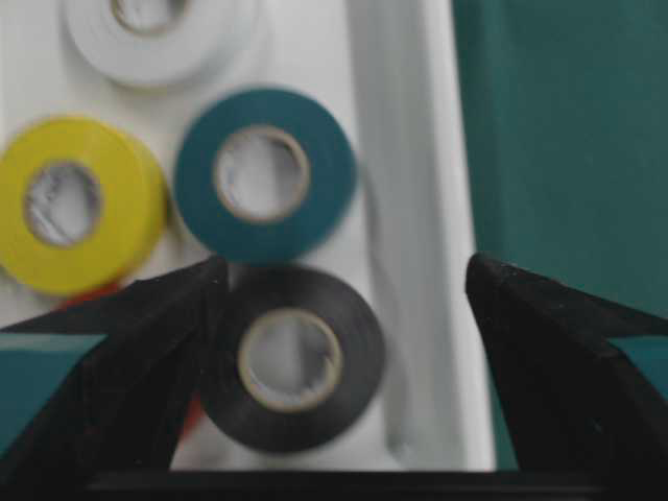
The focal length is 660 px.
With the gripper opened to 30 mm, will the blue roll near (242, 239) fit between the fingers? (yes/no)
No
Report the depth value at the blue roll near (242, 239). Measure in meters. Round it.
Its depth is about 0.26 m.
